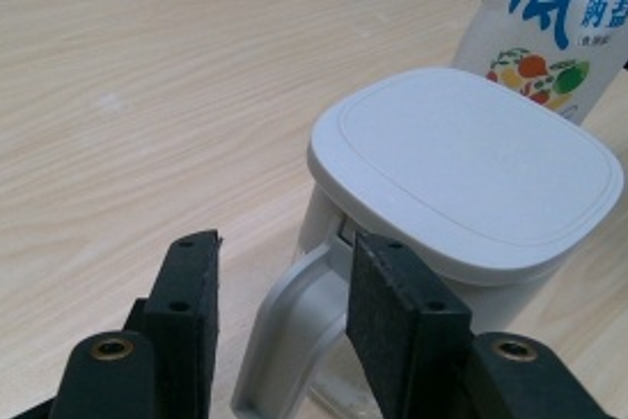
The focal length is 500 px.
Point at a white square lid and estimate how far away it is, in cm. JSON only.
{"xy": [448, 163], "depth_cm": 13.3}
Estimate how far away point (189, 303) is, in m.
0.082
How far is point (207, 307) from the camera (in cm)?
8.8
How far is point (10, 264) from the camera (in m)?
0.236
